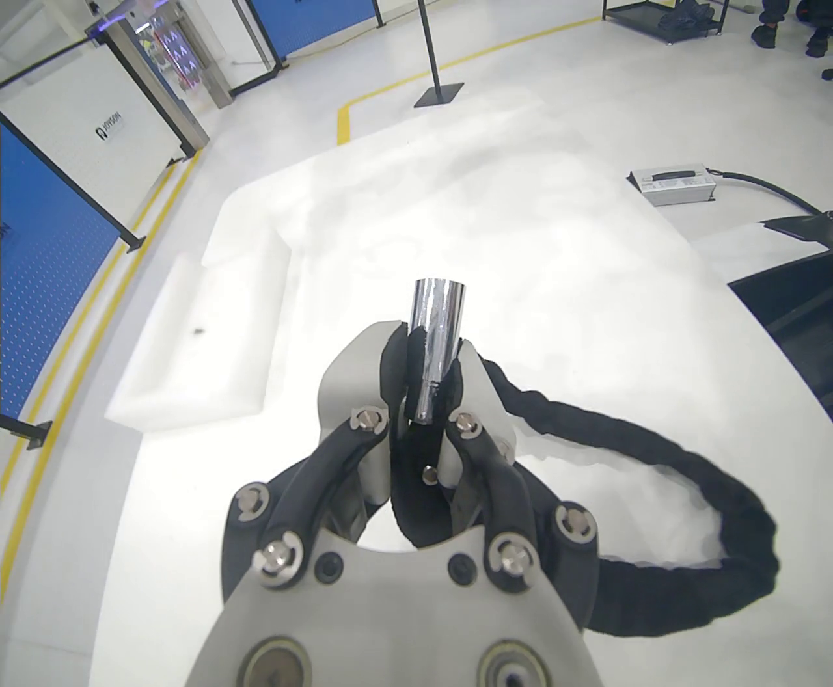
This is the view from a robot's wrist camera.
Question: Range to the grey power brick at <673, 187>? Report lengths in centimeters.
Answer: 101.3

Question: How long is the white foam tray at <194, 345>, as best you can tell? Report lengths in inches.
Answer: 10.4

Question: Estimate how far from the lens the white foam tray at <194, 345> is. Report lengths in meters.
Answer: 0.377

